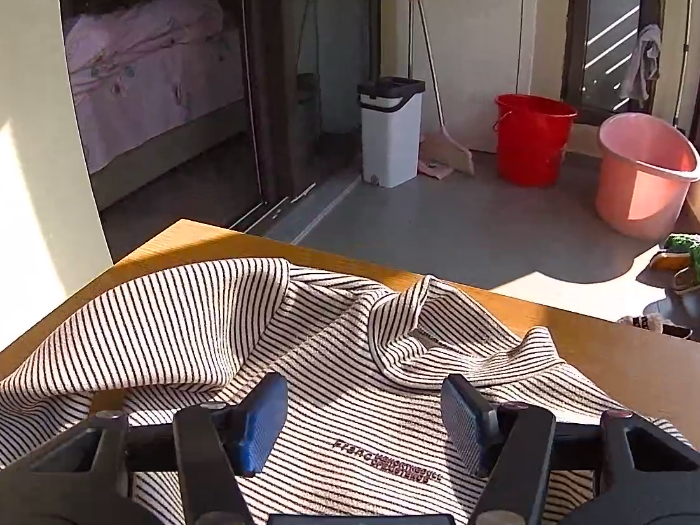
At which pixel can you see a pink basin, and how far away, in feet? Answer: (645, 172), 4.5 feet
Point to a red bucket, then give the depth in feet. Answer: (534, 140), 5.7 feet
Give a pixel on a white bin, and its distance along the optical axis in feet. Answer: (391, 130), 5.6 feet
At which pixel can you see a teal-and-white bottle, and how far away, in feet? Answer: Can't see any teal-and-white bottle
